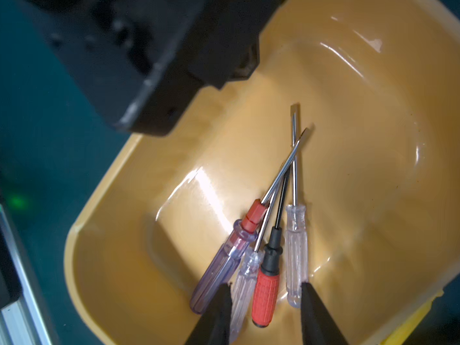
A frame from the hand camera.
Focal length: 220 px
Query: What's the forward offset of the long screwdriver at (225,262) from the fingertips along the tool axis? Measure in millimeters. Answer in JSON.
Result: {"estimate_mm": 66}
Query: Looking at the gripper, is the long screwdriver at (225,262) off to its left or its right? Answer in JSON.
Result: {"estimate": "left"}
